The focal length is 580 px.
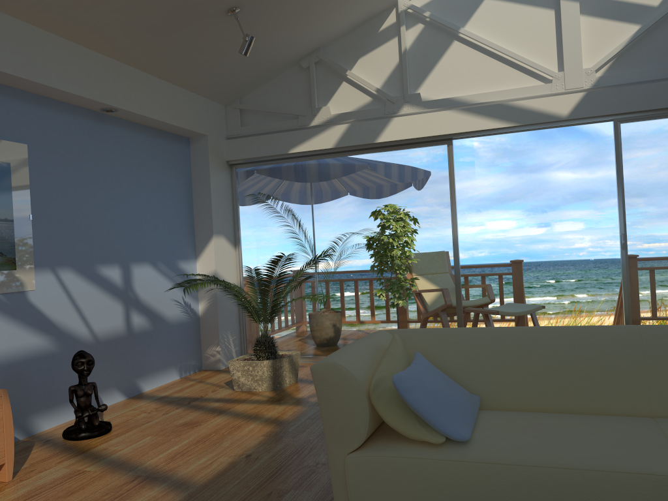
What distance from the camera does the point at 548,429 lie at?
2107mm

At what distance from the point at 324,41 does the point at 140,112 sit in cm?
184

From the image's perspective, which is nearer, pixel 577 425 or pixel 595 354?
pixel 577 425

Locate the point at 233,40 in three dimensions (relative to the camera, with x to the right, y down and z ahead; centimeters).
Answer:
(-81, -169, 467)

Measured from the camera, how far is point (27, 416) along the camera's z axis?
3620 mm

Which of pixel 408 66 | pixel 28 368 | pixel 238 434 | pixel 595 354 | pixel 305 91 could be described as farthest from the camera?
pixel 305 91

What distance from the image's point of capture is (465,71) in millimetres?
5003

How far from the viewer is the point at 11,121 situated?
11.9ft

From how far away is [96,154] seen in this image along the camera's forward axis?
4316mm

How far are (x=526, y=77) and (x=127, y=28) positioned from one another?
124 inches

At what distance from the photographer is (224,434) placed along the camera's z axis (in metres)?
3.45

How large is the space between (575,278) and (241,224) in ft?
24.4

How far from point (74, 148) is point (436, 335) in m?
2.93

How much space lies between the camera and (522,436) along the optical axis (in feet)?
6.70

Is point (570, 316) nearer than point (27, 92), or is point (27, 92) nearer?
point (27, 92)

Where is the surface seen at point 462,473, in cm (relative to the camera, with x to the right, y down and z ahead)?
(43, 75, 193)

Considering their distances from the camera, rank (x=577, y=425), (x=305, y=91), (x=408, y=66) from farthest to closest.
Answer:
(x=305, y=91)
(x=408, y=66)
(x=577, y=425)

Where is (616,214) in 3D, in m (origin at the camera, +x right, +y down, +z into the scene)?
(5.13, -0.65, 10.52)

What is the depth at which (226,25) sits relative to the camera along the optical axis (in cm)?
442

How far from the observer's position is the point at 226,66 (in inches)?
198

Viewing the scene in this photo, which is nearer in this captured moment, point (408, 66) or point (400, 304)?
point (400, 304)

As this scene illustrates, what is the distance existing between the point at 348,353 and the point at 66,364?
2.53 m

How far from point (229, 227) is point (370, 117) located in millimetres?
1738
